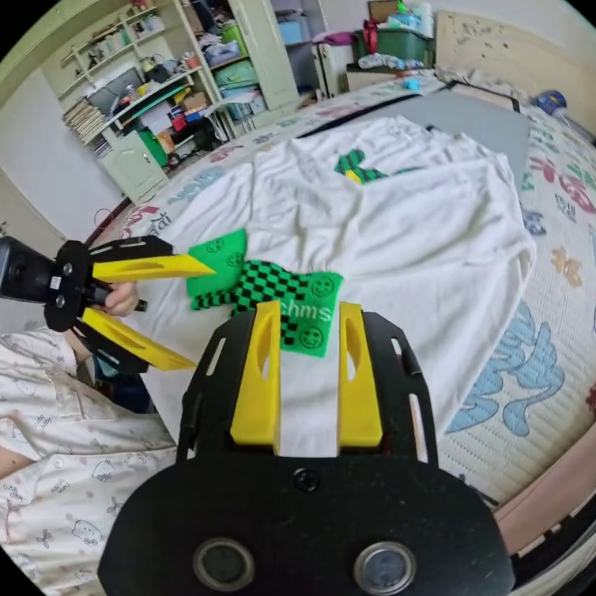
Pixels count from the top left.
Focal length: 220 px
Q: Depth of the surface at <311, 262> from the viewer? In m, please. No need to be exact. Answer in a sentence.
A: Relative to the camera, the surface at <311, 262> sits at a depth of 0.30 m.
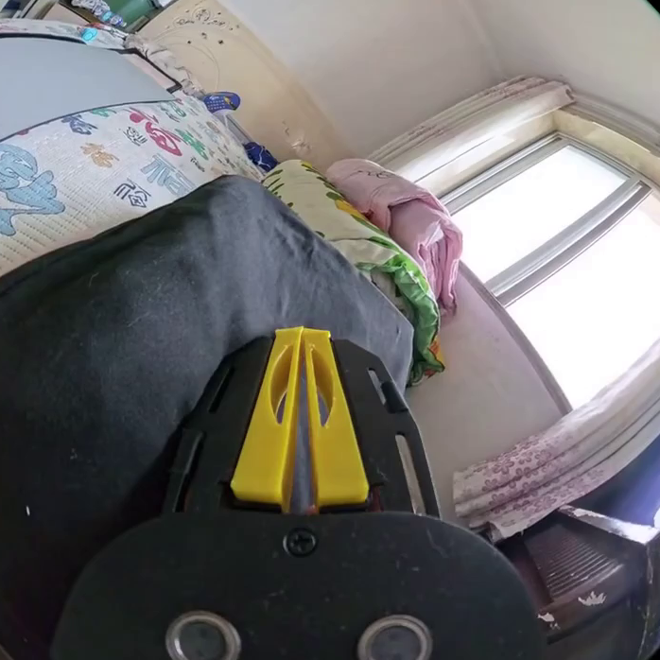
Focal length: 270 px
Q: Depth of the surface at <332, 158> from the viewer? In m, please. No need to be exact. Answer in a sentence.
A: Relative to the camera, the surface at <332, 158> sits at a depth of 2.44 m.
